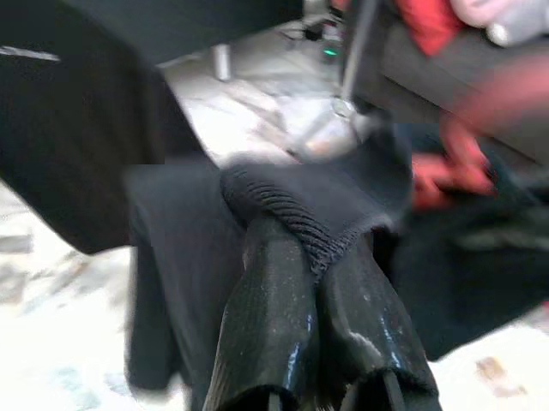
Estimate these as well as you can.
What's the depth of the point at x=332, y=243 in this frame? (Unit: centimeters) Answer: Estimated at 7 centimeters.
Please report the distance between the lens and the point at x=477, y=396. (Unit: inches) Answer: 31 inches from the camera.
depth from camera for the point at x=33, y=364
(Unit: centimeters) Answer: Approximately 76 centimeters.
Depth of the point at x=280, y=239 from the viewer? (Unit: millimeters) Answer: 69 millimeters from the camera.
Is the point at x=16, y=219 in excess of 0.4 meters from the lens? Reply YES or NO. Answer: YES
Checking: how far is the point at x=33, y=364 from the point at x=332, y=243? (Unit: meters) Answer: My estimate is 0.95 meters.
